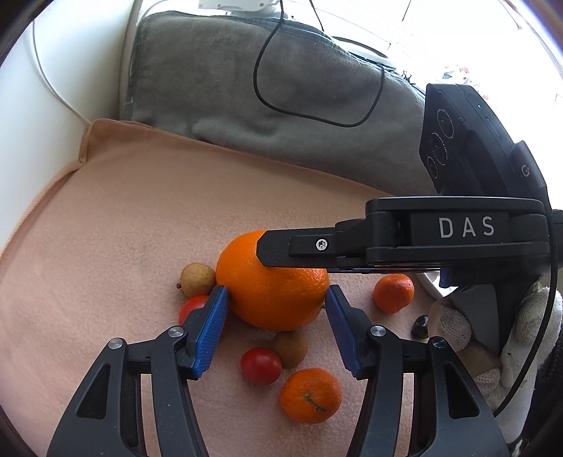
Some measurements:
[INFO] sensor-to-large orange seen at (273, 281) distance: 115 millimeters
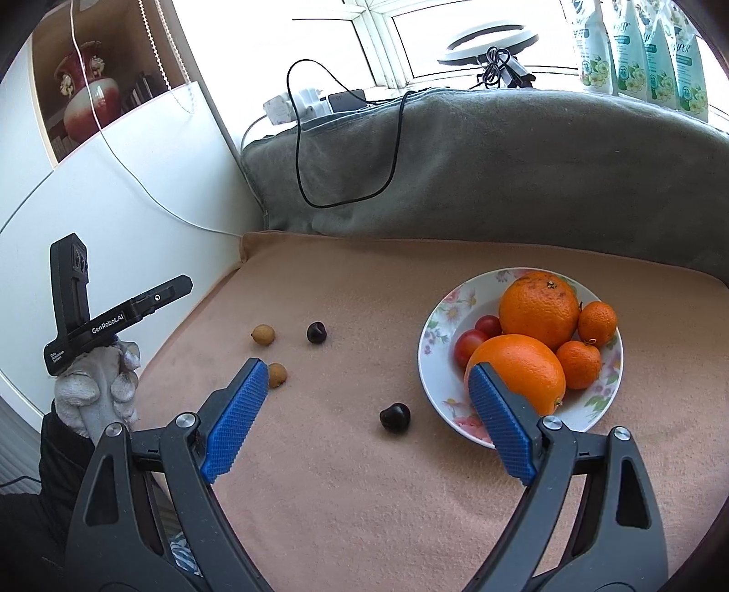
[INFO] sensor-to-floral plate seen at (435, 328) distance: 247 millimeters
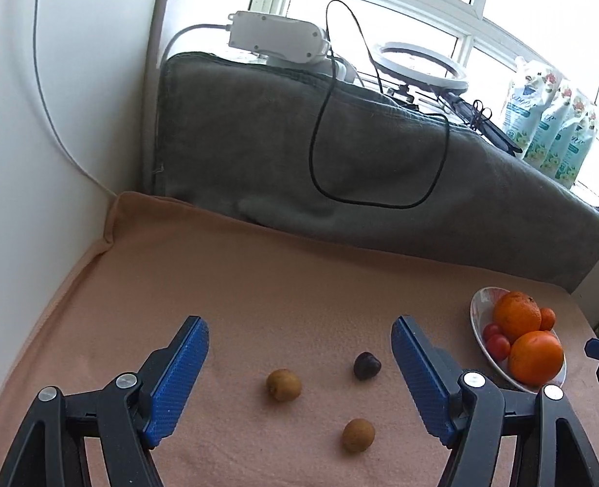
[INFO] sensor-to-dark cherry seen at (366, 365) distance: 245 millimeters
